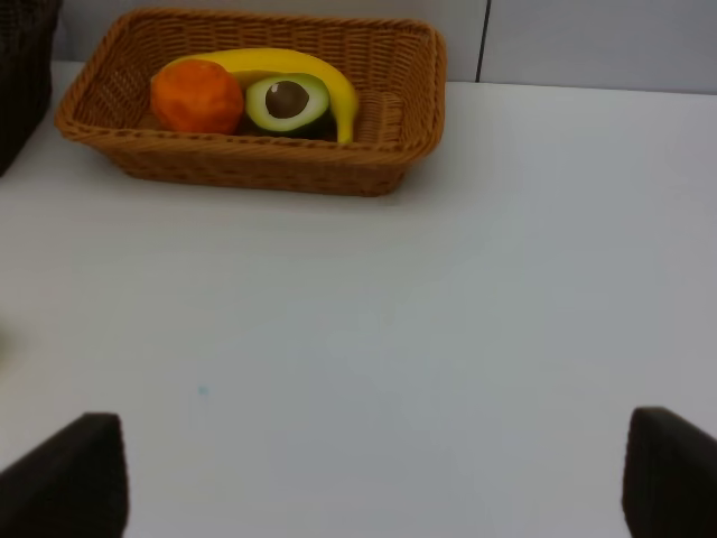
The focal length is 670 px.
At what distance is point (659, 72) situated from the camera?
656 millimetres

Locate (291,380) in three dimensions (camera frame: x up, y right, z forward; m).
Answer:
(-0.069, -0.042, 0.440)

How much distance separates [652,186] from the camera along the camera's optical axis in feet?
1.876

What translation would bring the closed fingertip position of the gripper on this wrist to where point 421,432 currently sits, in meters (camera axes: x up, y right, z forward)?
(-0.066, 0.035, 0.295)

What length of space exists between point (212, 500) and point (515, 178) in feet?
1.182

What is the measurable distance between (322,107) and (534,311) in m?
0.241

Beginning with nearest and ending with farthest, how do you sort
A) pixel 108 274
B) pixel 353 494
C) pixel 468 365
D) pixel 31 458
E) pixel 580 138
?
1. pixel 31 458
2. pixel 353 494
3. pixel 468 365
4. pixel 108 274
5. pixel 580 138

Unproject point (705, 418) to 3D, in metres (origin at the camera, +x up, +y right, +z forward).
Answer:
(-0.089, 0.215, 0.421)

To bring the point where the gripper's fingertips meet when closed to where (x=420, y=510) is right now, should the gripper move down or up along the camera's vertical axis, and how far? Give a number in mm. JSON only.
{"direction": "down", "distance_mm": 102}

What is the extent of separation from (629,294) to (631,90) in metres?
0.276

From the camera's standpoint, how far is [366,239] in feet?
1.740

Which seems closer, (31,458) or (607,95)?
(31,458)

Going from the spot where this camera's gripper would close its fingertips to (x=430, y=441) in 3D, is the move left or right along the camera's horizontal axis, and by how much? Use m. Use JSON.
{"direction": "right", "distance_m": 0.040}

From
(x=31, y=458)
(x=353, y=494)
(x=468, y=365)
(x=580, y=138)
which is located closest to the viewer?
(x=31, y=458)

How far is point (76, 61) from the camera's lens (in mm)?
706

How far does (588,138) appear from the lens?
61.9 centimetres

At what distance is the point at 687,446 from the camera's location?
0.100 meters

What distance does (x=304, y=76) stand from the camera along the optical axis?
0.578m

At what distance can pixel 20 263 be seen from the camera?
1.678 ft

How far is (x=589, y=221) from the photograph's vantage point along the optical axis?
0.544 metres

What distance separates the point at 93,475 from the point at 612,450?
1.204 feet

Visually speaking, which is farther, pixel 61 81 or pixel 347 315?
pixel 61 81

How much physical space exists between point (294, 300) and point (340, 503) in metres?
0.155

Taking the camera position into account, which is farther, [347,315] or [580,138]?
[580,138]

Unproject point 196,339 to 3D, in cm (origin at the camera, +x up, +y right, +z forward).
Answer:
(-4.5, -11.0, 46.4)

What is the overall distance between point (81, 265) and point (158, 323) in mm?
88

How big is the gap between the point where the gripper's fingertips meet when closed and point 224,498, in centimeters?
29.5
